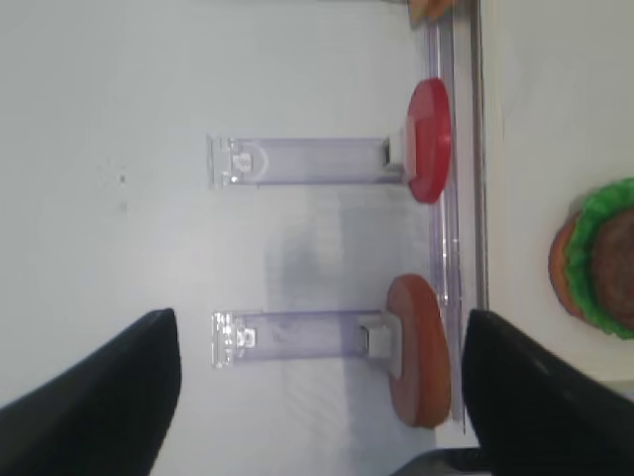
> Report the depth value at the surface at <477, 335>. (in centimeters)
10.7
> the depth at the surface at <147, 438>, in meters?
0.100
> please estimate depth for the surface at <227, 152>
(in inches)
14.2
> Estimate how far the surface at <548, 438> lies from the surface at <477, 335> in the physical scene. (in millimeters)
30
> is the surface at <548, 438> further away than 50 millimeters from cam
yep
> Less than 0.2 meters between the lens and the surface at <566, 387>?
yep
